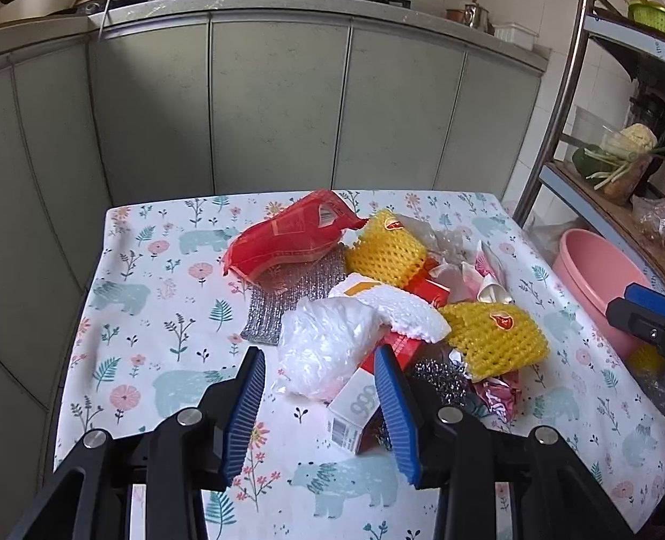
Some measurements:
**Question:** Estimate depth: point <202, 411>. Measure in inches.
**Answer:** Around 3.0 in.

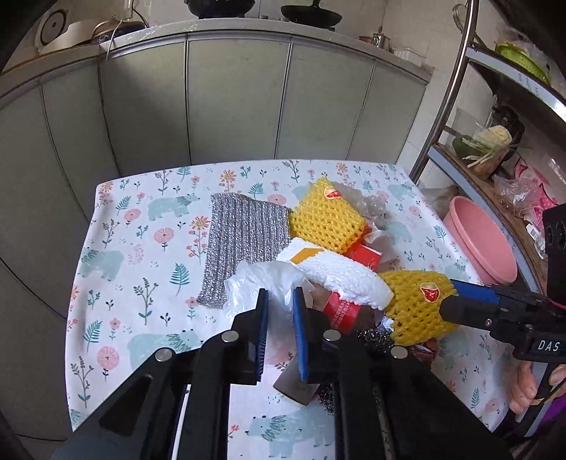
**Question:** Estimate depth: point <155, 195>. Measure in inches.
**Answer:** Around 9.4 in.

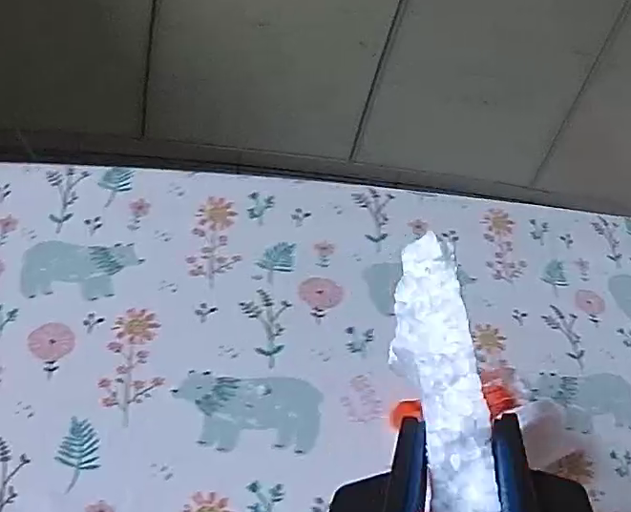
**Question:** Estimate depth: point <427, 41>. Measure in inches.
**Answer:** Around 37.2 in.

